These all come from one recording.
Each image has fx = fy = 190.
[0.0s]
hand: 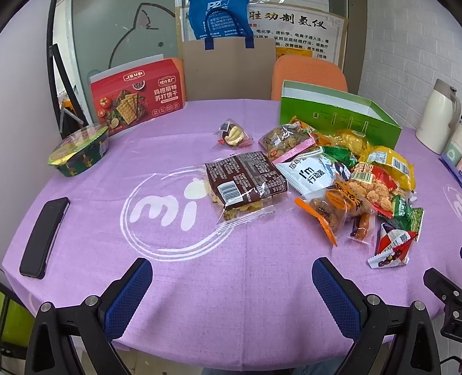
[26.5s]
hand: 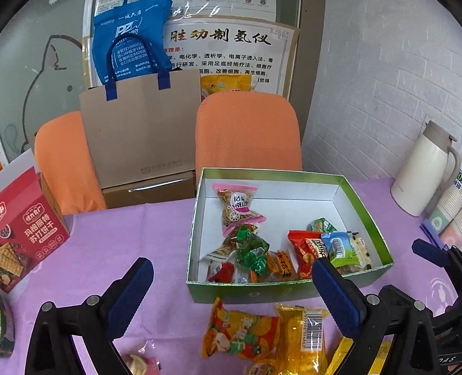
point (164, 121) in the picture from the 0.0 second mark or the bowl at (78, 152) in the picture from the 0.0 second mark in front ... the bowl at (78, 152) in the picture from the 0.0 second mark
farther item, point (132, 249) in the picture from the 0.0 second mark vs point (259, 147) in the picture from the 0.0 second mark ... point (259, 147) in the picture from the 0.0 second mark
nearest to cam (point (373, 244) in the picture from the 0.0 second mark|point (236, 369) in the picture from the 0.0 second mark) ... point (236, 369) in the picture from the 0.0 second mark
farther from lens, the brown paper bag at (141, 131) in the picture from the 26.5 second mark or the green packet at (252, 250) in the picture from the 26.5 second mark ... the brown paper bag
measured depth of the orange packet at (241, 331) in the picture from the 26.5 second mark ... 6.6 inches
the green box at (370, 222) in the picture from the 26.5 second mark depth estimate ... 10.0 inches
